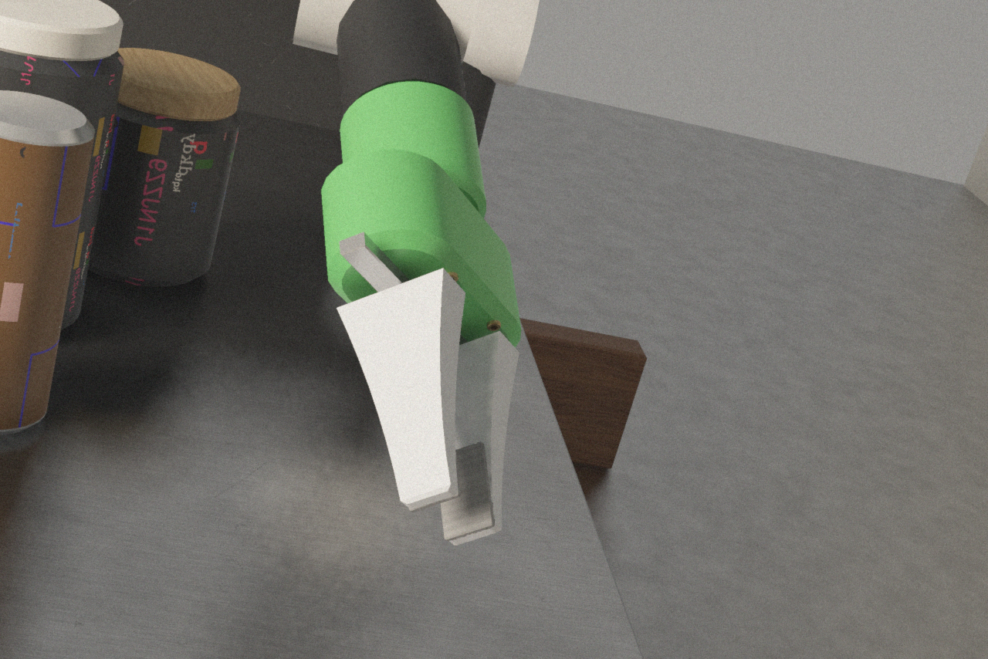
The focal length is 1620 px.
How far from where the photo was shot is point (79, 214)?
653 mm

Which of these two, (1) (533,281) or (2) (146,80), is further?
(1) (533,281)

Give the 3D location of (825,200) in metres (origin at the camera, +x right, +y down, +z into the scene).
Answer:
(1.010, -0.394, 4.947)

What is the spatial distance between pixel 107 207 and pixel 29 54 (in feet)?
0.48

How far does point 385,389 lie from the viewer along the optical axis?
51.6 cm

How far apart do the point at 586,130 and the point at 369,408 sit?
167.65 inches

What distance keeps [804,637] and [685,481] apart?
0.46 meters

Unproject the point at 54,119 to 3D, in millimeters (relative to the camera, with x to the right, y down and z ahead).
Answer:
(-172, -82, 635)

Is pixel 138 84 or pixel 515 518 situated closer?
pixel 515 518

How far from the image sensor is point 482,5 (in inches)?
34.87

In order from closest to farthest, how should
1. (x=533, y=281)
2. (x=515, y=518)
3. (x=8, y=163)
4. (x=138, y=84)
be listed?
(x=8, y=163) → (x=515, y=518) → (x=138, y=84) → (x=533, y=281)

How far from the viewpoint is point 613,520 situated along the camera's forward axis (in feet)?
8.64

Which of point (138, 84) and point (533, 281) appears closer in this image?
point (138, 84)

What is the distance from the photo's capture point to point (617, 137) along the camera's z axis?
16.383ft

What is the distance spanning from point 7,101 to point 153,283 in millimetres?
219

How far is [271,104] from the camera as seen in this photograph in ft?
3.91

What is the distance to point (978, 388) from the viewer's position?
370.4cm

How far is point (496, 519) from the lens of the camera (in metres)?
0.52

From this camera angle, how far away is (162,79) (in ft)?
2.69

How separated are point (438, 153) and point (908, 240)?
437.8cm

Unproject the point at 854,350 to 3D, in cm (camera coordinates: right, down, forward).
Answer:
(82.6, 4.9, 372.2)

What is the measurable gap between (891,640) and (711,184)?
2.43 metres

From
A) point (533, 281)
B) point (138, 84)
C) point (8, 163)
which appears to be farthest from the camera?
point (533, 281)
